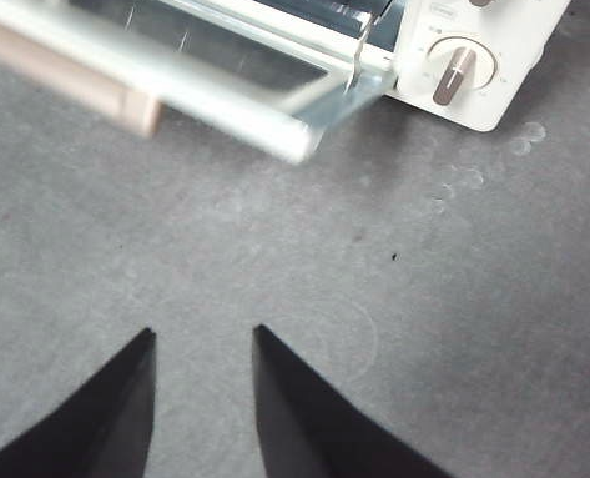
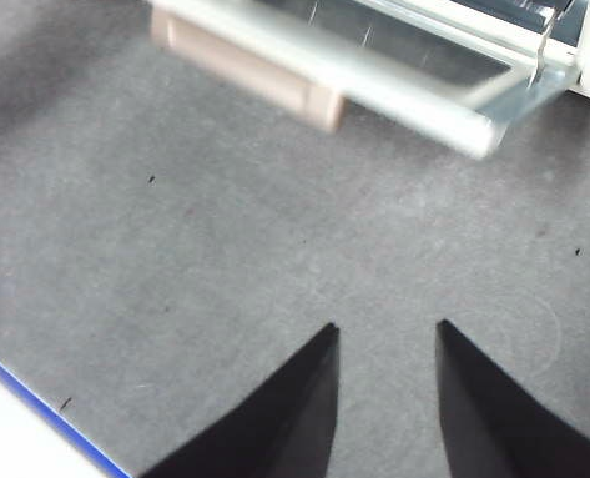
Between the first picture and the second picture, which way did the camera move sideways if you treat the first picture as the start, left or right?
Left.
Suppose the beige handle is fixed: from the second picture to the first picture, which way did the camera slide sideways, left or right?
Right.
